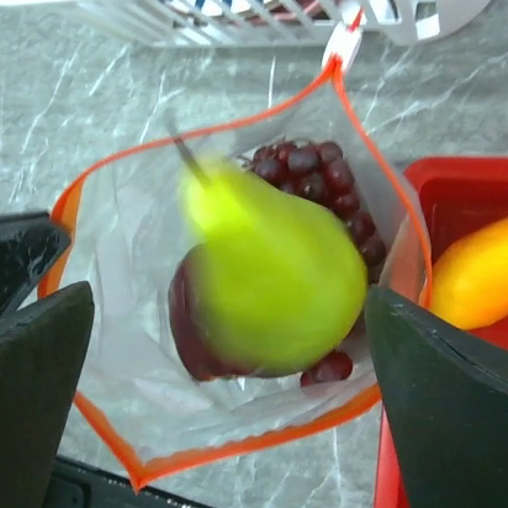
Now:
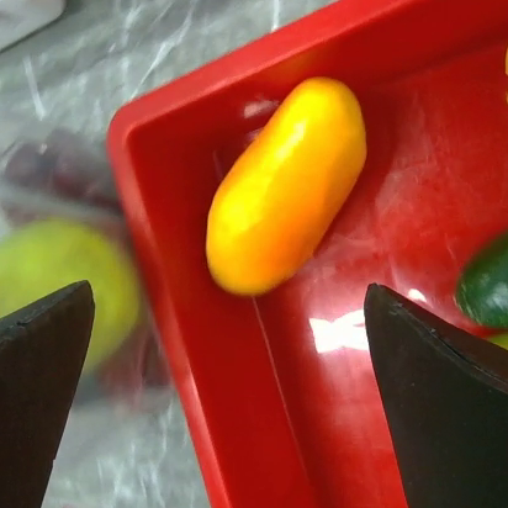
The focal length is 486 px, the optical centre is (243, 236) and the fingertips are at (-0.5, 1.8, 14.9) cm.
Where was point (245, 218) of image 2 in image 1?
[489, 275]
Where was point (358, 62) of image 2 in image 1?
out of view
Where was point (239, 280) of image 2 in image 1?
[456, 317]
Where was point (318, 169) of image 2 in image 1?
out of view
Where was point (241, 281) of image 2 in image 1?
[456, 318]
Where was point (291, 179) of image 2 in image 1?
out of view
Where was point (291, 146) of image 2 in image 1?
out of view
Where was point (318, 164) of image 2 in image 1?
out of view
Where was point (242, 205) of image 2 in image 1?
[488, 264]
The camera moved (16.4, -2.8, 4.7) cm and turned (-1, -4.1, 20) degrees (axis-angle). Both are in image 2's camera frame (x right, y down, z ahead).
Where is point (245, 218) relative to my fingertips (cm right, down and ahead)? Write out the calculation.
In image 1: (489, 275)
Lens distortion: small
With the camera's turn undone = (489, 275) rotated by (1, 4.1, -20) degrees = (531, 172)
Shift in x = 531 - 245 = 286 px
Pixels from centre = 531 - 243 = 288 px
Depth = (focal length · move right - pixels from centre · move ahead) / shift = (486 · 16.4 - 288 · 4.7) / 286 = (7970.4 - 1353.6) / 286 = 6616.8 / 286 = 23.1 cm
Right of the camera = (x - centre x) · depth / focal length = (245 - 243) · 23.1 / 486 = 0.1 cm
Down from the camera = (y - centre y) · depth / focal length = (218 - 236) · 23.1 / 486 = -0.9 cm
Offset = (right, down, depth) - fingertips = (0.1, -0.9, 23.1) - (-0.5, 1.8, 14.9) = (0.6, -2.7, 8.2) cm
Between the fingers? no
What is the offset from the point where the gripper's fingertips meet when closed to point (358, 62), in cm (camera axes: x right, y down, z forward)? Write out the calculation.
In image 1: out of view, so can't triangulate
Estimated depth ≈ 21.6 cm
Right of the camera = (x - centre x) · depth / focal length = (358 - 243) · 21.6 / 486 = 5.1 cm
Down from the camera = (y - centre y) · depth / focal length = (62 - 236) · 21.6 / 486 = -7.7 cm
Offset = (right, down, depth) - fingertips = (5.1, -7.7, 21.6) - (-0.5, 1.8, 14.9) = (5.6, -9.5, 6.7) cm
Between the fingers? no
